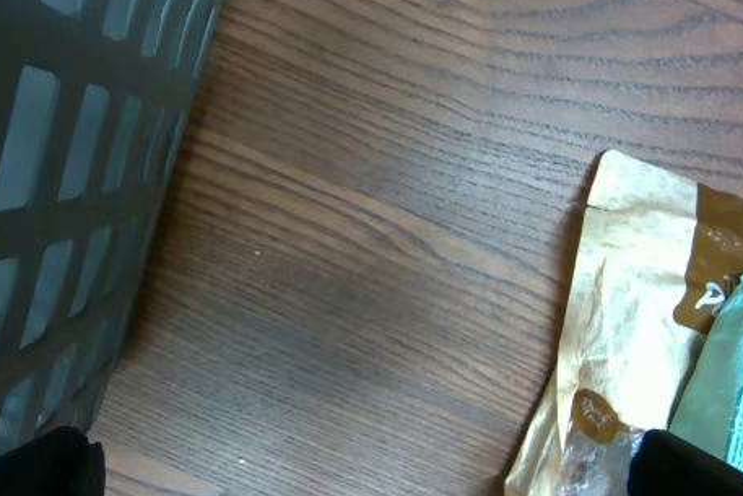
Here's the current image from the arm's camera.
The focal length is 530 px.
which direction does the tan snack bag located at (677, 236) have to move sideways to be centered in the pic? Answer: left
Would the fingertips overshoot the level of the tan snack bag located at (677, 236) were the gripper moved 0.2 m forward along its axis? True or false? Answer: true
